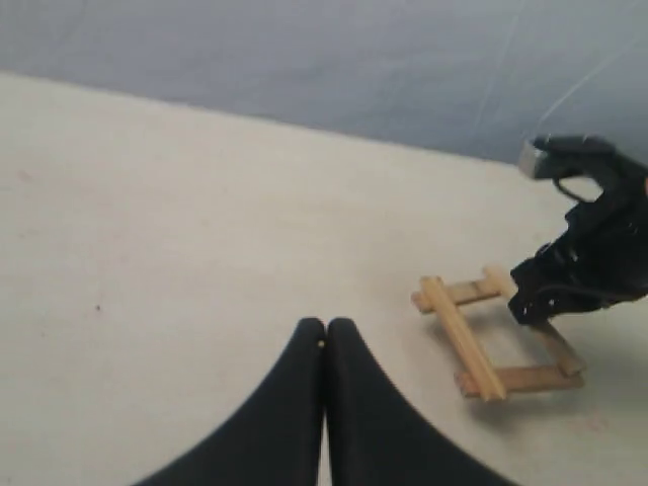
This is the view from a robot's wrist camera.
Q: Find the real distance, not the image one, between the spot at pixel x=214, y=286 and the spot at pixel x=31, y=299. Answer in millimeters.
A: 119 mm
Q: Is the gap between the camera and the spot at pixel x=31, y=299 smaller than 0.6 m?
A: Yes
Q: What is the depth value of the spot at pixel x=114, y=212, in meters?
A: 0.409 m
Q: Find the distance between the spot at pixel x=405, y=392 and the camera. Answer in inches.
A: 14.3 in
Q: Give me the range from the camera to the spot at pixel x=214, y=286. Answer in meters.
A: 0.382 m
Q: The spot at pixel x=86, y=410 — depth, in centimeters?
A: 27.8 cm
